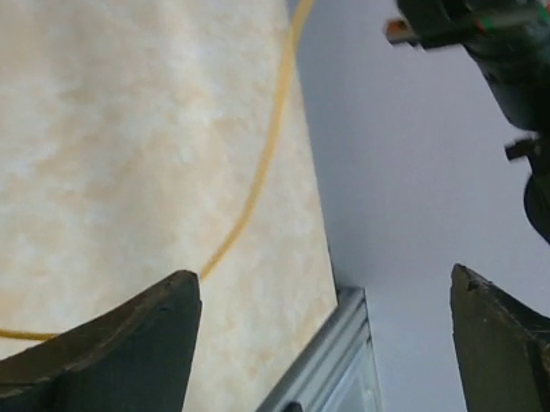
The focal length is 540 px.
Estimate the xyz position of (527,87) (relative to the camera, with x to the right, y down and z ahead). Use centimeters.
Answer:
(13.4, -6.3, 27.7)

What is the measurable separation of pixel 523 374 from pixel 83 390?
0.236ft

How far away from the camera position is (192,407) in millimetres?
415

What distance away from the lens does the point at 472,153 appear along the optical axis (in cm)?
59.0

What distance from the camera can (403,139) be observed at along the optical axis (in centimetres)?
62.3

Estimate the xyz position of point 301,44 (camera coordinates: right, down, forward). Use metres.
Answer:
(0.032, -0.192, 0.642)

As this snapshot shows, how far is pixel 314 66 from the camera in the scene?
2.101 ft

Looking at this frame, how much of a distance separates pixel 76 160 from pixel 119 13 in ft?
0.343

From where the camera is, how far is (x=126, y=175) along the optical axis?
1.189ft

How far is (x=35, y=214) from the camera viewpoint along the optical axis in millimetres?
304

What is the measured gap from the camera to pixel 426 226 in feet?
2.119

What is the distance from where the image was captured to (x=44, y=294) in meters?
0.308

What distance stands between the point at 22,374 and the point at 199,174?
0.353 metres

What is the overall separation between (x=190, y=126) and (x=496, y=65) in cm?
23.5

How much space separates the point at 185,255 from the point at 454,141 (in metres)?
0.344

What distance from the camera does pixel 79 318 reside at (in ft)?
1.077

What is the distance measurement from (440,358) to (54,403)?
699mm

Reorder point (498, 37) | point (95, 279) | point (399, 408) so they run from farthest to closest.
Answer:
1. point (399, 408)
2. point (95, 279)
3. point (498, 37)

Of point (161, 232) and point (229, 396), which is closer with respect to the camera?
point (161, 232)

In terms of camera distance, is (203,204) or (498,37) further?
(203,204)

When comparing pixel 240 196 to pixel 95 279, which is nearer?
pixel 95 279

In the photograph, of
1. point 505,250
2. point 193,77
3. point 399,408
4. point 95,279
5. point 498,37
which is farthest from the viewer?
point 399,408

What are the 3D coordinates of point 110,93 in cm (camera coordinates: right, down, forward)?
(-10.4, -7.2, 35.3)
